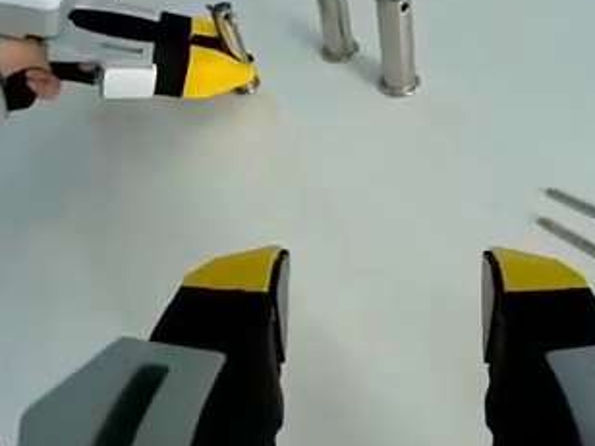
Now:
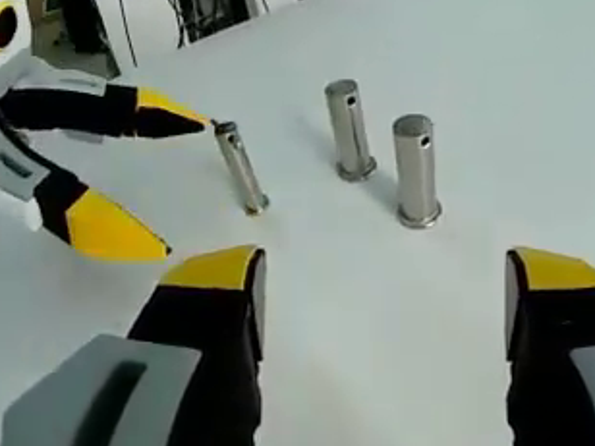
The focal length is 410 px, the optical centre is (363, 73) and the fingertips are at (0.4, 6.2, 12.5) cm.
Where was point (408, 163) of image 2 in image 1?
[389, 30]
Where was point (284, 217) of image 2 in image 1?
[274, 96]
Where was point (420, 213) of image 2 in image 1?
[399, 82]
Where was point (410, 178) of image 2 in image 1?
[391, 46]
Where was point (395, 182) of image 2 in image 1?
[377, 59]
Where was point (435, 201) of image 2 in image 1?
[414, 73]
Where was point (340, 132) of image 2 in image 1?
[326, 14]
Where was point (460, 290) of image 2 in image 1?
[441, 160]
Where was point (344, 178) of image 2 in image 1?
[329, 60]
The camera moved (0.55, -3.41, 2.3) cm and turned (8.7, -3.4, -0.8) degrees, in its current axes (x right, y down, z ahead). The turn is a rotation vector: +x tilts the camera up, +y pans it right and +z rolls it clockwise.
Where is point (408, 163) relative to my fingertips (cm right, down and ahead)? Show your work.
Same point in image 1: (389, 30)
Lens distortion: small
Without the rotation = (389, 30) rotated by (-8.7, 3.4, 0.8) degrees = (414, 93)
Shift in y = 93 − 163 = -70 px
Pixels from centre = 93 − 73 = 20 px
Depth = (focal length × move down − pixels from centre × move ahead) / shift = (410 × (-3.41) − 20 × 2.3) / (-70) = (-1398.1 − 46) / (-70) = -1444.1 / (-70) = 20.6 cm
Right of the camera = (x − centre x) × depth / focal length = (408 − 363) × 20.6 / 410 = 2.3 cm
Down from the camera = (y − centre y) × depth / focal length = (163 − 73) × 20.6 / 410 = 4.5 cm
From the fingertips = (right, down, depth) − fingertips = (2.3, 4.5, 20.6) − (0.4, 6.2, 12.5) = (1.9, -1.7, 8.1) cm
Would closing now pinch that exact spot? no
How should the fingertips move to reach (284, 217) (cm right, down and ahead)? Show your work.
Same point in image 1: (274, 96)
Lens distortion: too large to triangulate
Estimated depth ≈ 23.4 cm
Right of the camera ≈ -4.7 cm
Down from the camera ≈ 8.7 cm
From the fingertips = (right, down, depth) − fingertips = (-4.7, 8.7, 23.4) − (0.4, 6.2, 12.5) = (-5.1, 2.5, 10.9) cm
Would closing now pinch that exact spot? no
